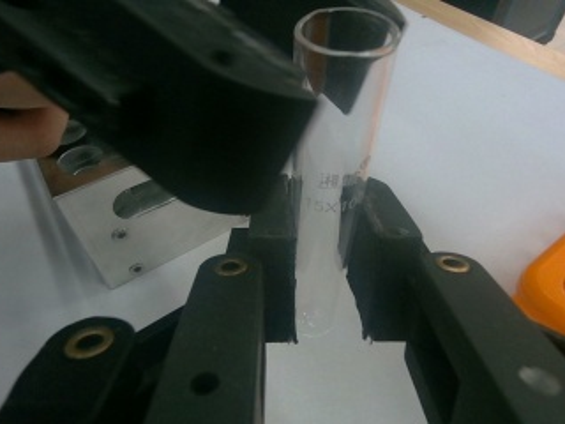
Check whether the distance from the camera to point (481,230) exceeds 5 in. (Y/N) Y
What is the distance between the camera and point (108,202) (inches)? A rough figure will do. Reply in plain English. I'd estimate 7 in.
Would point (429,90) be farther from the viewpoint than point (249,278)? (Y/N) Y
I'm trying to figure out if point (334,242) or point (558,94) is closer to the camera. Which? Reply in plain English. Point (334,242) is in front.
